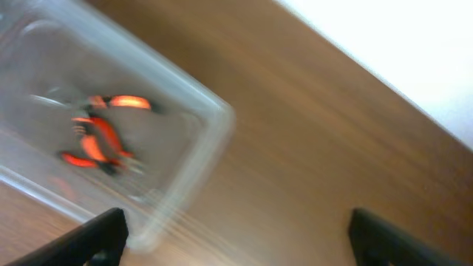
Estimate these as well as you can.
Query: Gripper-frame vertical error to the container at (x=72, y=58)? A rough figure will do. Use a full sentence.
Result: The up/down offset of the container at (x=72, y=58) from the tool axis, in the gripper frame, is 0.03 metres up.
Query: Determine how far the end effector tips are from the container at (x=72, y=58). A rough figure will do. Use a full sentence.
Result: From the end effector fingertips to the container at (x=72, y=58) it is 0.36 metres.
